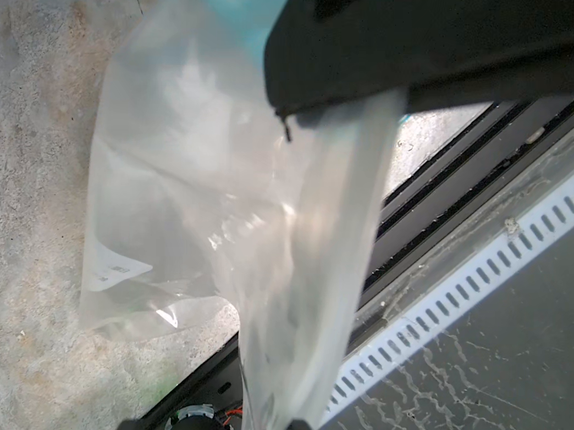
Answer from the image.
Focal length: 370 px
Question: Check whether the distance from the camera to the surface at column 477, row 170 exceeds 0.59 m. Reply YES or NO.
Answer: NO

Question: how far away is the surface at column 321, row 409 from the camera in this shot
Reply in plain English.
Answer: The camera sees the surface at column 321, row 409 at a depth of 9.7 cm.

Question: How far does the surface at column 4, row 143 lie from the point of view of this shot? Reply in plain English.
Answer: The surface at column 4, row 143 has a depth from the camera of 27.6 cm.

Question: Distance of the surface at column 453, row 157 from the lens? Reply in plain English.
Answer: The depth of the surface at column 453, row 157 is 35.6 cm.

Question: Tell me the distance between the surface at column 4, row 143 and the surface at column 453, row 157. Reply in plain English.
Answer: The distance separating the surface at column 4, row 143 and the surface at column 453, row 157 is roughly 38.8 cm.

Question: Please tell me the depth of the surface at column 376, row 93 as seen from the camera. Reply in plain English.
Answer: The estimated depth of the surface at column 376, row 93 from the camera is 6.3 cm.

